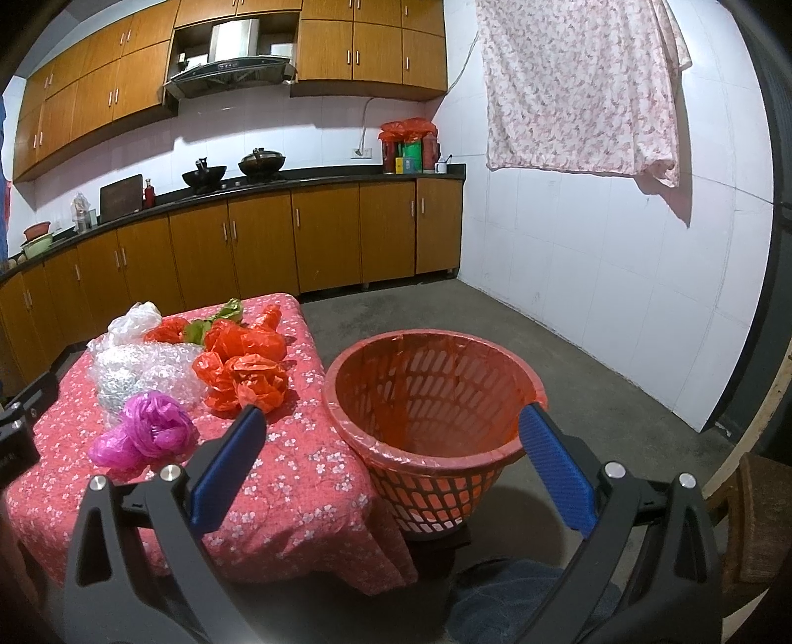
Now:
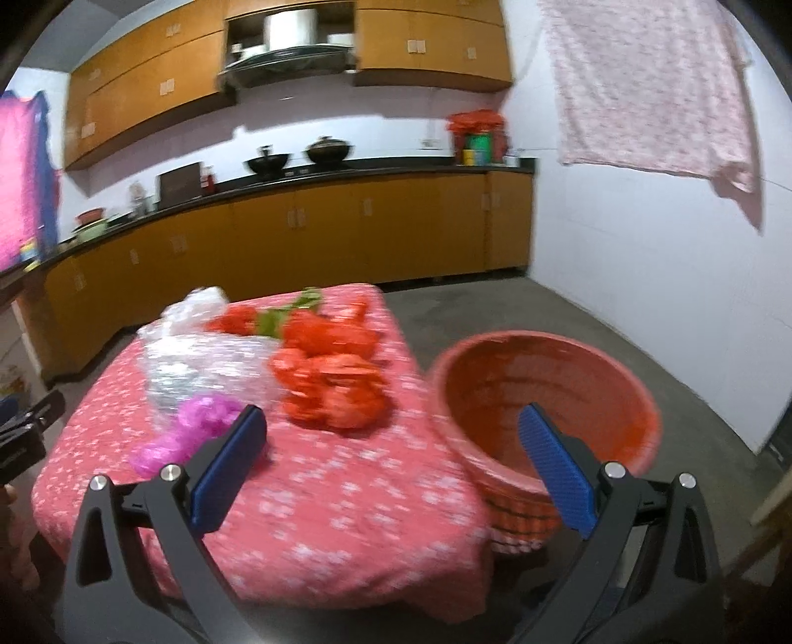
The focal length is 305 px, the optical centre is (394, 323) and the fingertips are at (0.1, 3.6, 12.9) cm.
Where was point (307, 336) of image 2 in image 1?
[223, 341]
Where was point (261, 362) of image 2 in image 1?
[188, 365]
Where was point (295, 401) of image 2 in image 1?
[214, 395]
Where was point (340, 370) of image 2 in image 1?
[246, 367]
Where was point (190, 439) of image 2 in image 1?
[135, 429]
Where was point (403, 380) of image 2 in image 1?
[307, 376]
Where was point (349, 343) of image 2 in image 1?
[257, 346]
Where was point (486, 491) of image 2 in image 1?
[369, 465]
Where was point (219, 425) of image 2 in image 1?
[155, 415]
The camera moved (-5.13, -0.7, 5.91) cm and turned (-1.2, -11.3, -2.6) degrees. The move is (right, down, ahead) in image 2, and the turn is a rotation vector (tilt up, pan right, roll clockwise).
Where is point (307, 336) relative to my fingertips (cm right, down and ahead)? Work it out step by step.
Same point in image 1: (223, 341)
Lens distortion: too large to triangulate
Estimated depth ≈ 33.1 cm
Right of the camera ≈ -9.7 cm
Down from the camera ≈ 1.4 cm
From the fingertips = (right, down, depth) - fingertips = (-9.7, 1.4, 33.1) - (0.1, 3.6, 12.9) = (-9.8, -2.2, 20.2) cm
Between the fingers? no
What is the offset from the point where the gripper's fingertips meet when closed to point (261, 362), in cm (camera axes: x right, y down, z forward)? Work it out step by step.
Same point in image 1: (188, 365)
Lens distortion: too large to triangulate
Estimated depth ≈ 30.1 cm
Right of the camera ≈ -14.1 cm
Down from the camera ≈ 4.2 cm
From the fingertips = (right, down, depth) - fingertips = (-14.1, 4.2, 30.1) - (0.1, 3.6, 12.9) = (-14.2, 0.6, 17.2) cm
Between the fingers? no
